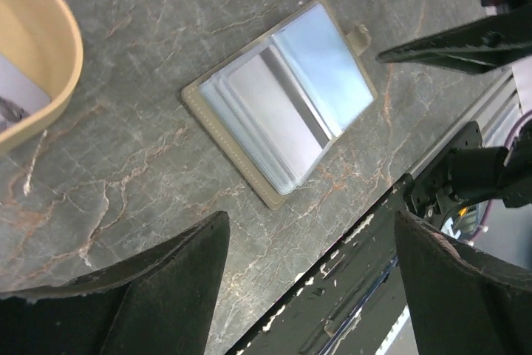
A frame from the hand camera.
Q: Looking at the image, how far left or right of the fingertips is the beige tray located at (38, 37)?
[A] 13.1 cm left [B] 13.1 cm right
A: A
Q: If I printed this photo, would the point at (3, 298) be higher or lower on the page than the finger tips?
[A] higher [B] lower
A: B
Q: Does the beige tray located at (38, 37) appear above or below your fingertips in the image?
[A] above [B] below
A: A
